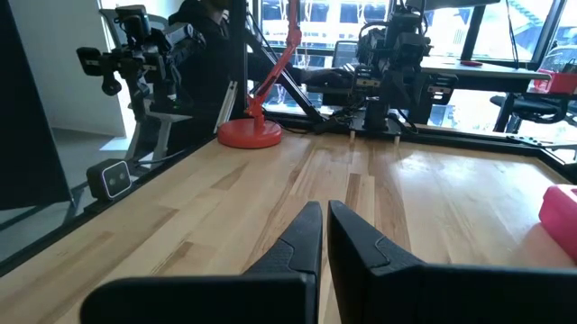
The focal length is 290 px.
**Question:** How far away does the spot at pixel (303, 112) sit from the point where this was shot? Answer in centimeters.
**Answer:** It's 81.2 cm away.

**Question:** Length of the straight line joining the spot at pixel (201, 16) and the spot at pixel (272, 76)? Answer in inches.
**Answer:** About 10.3 in apart.

